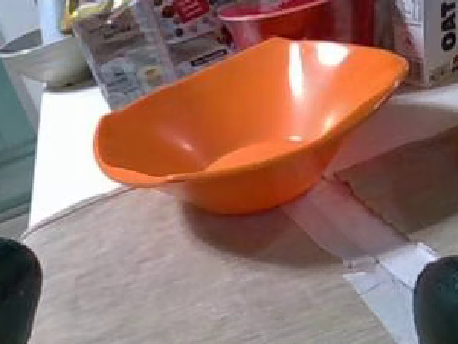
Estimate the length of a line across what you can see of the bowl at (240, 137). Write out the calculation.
True size ~ 17.2 cm
Edges: (135, 186), (405, 62)
Apparent size = sqrt((405 - 135)**2 + (186 - 62)**2) = 297 px
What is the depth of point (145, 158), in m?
0.421
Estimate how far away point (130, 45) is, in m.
0.553
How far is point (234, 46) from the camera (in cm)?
54.0
